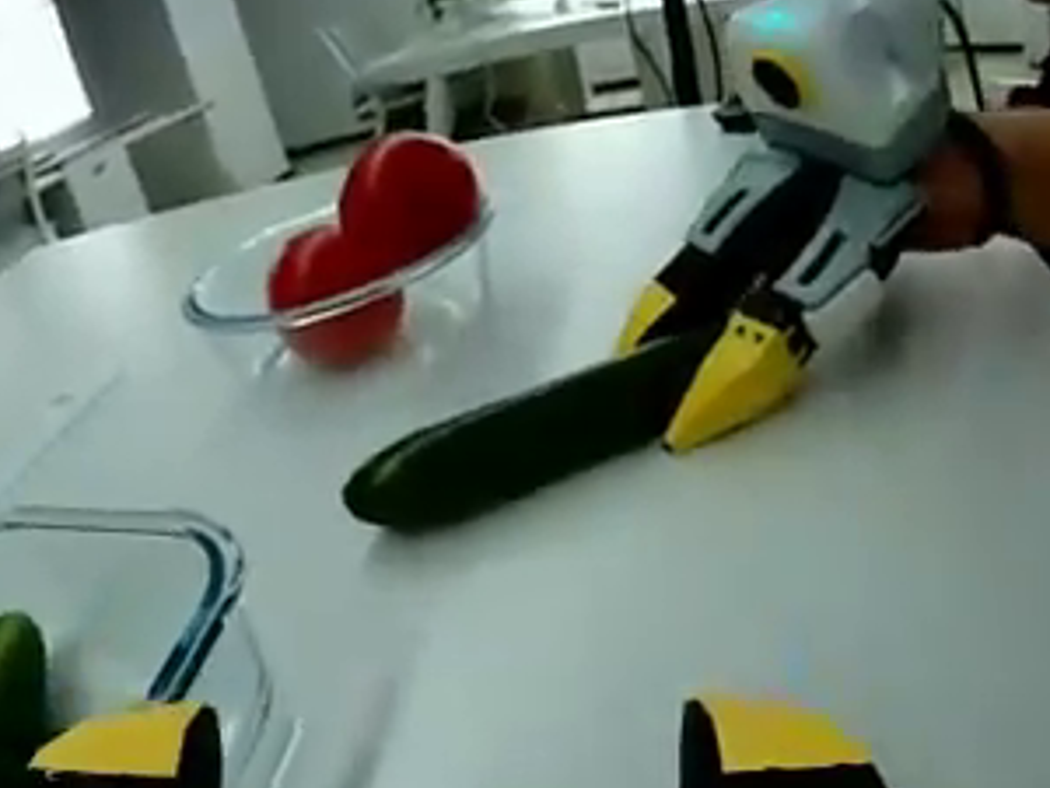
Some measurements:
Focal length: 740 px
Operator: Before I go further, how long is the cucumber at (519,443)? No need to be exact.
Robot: Around 5 in
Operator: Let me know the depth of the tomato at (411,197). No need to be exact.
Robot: Around 13 in
